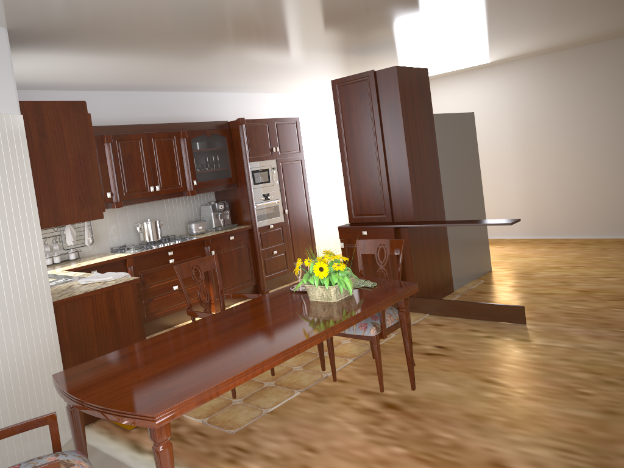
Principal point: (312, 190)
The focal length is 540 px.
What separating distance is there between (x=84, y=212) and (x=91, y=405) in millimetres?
1921

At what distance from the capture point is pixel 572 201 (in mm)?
7092

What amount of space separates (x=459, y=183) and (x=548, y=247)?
210cm

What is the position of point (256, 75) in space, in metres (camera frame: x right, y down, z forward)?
(-0.60, -1.25, 5.84)

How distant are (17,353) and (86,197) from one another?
3.38ft

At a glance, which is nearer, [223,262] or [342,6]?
[342,6]

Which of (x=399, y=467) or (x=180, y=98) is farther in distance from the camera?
(x=180, y=98)

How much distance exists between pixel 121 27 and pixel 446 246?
3484mm

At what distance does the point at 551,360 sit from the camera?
11.3 feet

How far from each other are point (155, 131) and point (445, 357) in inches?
138

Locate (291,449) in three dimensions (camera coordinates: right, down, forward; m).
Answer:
(-0.11, 1.34, 2.78)

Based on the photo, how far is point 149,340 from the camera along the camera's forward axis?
2.40 m

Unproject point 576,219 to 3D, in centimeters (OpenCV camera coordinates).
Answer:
(348, 37, 709)

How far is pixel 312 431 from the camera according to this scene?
2.94 meters

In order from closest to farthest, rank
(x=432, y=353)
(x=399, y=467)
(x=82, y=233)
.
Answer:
(x=399, y=467) < (x=432, y=353) < (x=82, y=233)

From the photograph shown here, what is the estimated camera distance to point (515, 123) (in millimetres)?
7455

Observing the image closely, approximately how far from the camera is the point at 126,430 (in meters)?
3.24

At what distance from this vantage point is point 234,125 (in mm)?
6127

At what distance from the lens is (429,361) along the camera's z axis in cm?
368

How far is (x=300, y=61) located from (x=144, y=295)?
2.73 m

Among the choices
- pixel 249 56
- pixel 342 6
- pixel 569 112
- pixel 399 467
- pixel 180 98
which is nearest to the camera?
pixel 399 467

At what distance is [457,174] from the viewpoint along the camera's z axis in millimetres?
5502

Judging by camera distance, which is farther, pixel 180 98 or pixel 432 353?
pixel 180 98
